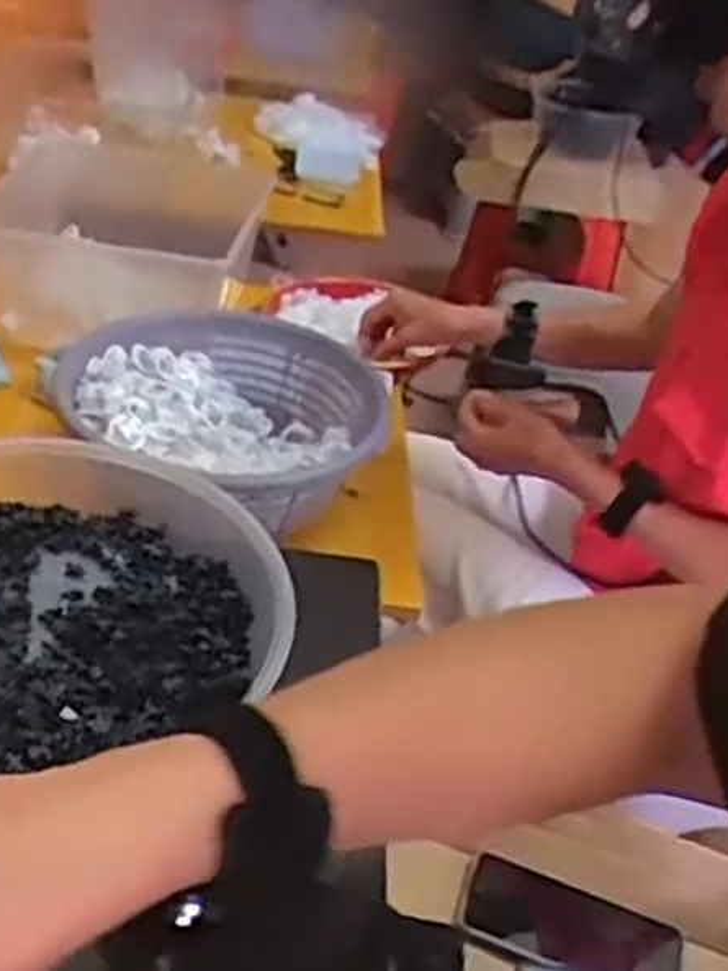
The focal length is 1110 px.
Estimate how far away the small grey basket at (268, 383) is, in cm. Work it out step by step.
Opposite edges: (83, 335), (353, 472)
True span: about 28.0 cm
Apparent span = sqrt((353 - 83)^2 + (472 - 335)^2) = 303 px
Distance from the camera = focal length * true span / apparent span = 1110 * 28.0 / 303 = 102.6 cm
